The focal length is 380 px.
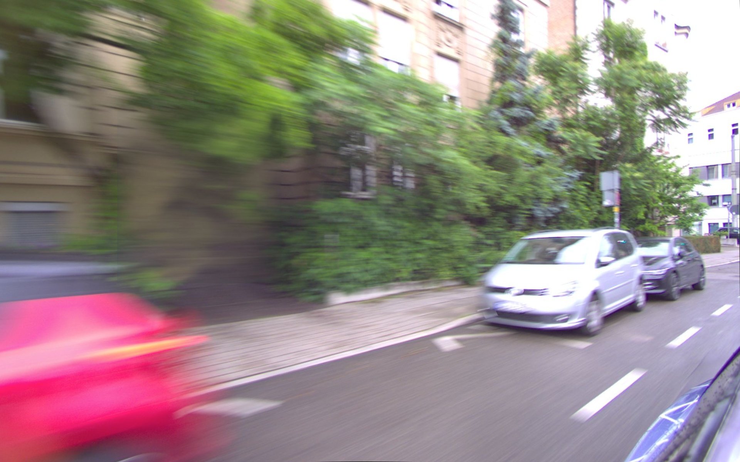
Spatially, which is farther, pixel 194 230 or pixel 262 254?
pixel 194 230

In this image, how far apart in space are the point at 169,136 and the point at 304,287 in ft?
13.1

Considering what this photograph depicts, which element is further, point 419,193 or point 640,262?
point 419,193

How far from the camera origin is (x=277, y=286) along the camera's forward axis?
9094 millimetres

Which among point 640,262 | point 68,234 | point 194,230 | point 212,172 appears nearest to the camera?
point 68,234

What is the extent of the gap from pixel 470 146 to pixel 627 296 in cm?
507

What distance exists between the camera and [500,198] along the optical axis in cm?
1151

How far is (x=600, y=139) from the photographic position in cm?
1558

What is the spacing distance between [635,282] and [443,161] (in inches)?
165

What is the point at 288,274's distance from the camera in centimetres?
942

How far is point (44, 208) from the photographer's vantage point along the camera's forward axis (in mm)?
6865

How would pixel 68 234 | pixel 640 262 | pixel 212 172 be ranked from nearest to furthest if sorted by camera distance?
pixel 68 234 < pixel 640 262 < pixel 212 172

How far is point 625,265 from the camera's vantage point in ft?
22.4

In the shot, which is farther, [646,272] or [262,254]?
[262,254]

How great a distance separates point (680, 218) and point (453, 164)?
78.8 feet

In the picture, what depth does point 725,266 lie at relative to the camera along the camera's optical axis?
16.5 metres

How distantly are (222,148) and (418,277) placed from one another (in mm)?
5695

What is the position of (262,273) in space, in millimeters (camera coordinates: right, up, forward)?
(-2715, -1205, 10160)

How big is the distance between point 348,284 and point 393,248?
64.4 inches

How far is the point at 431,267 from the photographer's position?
33.3ft

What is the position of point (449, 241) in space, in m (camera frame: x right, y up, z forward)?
(2.27, -0.38, 10.32)

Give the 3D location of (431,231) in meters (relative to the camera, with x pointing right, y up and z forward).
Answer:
(1.78, -0.13, 10.22)

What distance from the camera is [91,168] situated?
583 centimetres
